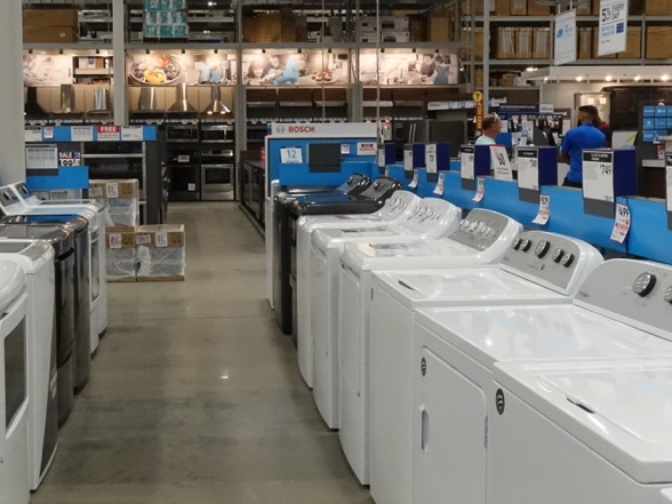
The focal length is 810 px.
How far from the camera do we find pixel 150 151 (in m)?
9.49

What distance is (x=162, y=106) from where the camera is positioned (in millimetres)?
12623

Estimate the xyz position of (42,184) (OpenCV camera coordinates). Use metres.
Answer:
(-2.20, -0.50, 5.86)

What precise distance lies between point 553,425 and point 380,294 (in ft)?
4.22

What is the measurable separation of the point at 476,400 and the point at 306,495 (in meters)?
1.51

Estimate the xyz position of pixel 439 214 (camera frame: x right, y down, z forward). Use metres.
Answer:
(0.51, -0.19, 4.13)

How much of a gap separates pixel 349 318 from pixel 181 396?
4.85 ft

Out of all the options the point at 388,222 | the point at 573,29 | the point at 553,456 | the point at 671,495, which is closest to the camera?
the point at 671,495

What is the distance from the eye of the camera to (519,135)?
28.6 feet

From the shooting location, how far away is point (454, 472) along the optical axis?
82.8 inches

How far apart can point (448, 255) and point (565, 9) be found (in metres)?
9.02

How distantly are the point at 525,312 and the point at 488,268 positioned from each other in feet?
2.62

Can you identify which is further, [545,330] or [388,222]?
[388,222]

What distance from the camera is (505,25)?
12.5m

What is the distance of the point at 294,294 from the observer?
5.38 m

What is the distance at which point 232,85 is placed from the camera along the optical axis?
492 inches

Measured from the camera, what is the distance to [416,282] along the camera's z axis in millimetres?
2741

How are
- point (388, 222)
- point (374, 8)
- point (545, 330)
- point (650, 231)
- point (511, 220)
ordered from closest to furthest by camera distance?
point (545, 330), point (650, 231), point (511, 220), point (388, 222), point (374, 8)

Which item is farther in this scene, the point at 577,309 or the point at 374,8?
the point at 374,8

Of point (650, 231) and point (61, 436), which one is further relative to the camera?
point (61, 436)

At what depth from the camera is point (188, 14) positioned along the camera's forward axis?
39.4ft

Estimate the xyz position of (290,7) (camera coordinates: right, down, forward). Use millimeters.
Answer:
(-728, -3889, 12697)

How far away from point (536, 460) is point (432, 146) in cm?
337
